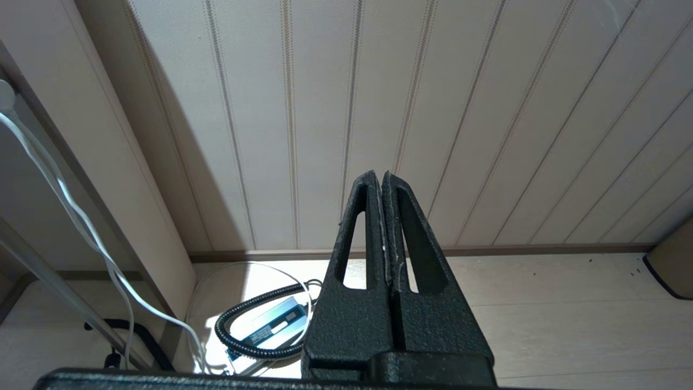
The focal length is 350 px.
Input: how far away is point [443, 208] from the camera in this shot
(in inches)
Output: About 40.6 in from the camera.
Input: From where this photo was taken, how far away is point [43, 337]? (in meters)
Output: I'd estimate 0.931 m.
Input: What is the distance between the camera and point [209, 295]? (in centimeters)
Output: The camera is 103.4 cm from point [209, 295].
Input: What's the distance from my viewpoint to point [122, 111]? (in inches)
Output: It's about 26.9 in away.
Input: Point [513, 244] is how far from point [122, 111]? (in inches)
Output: 47.2 in or so.
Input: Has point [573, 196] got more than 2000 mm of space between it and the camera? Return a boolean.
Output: false
